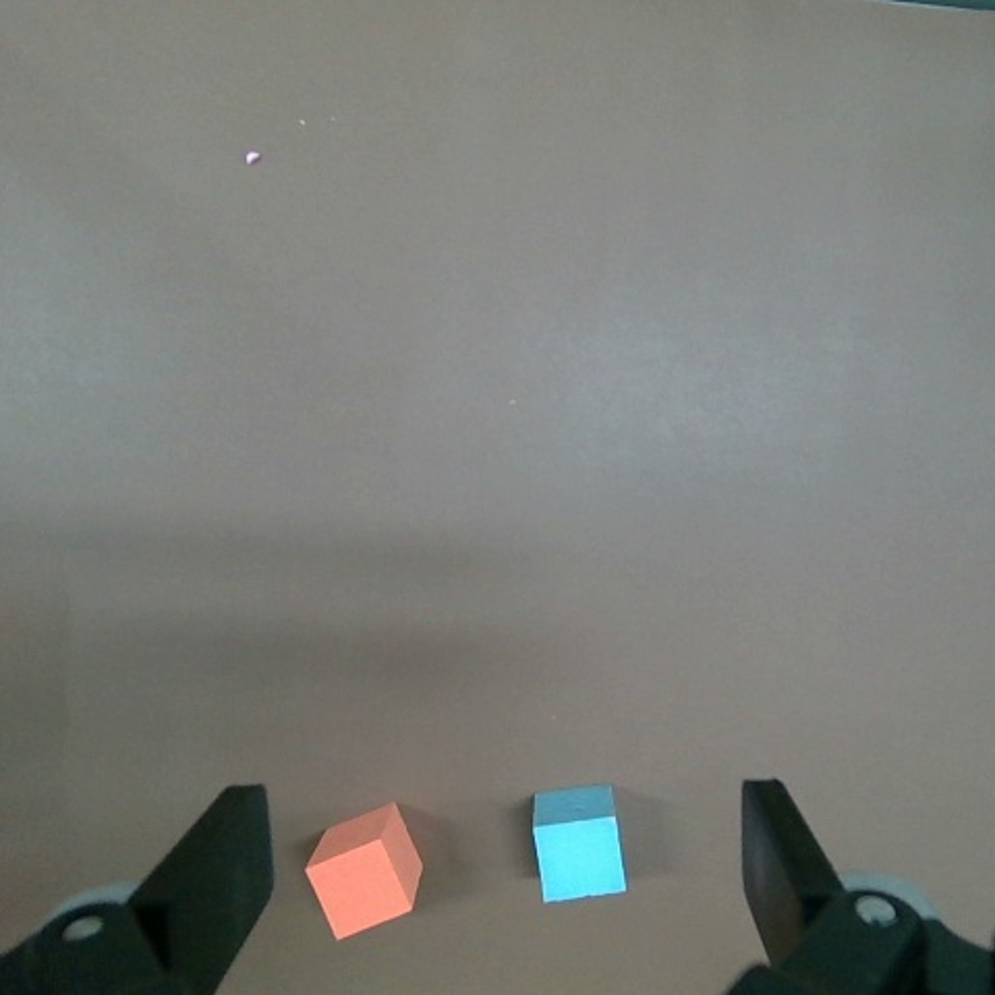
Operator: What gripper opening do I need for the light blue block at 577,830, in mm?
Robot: Roughly 59 mm.
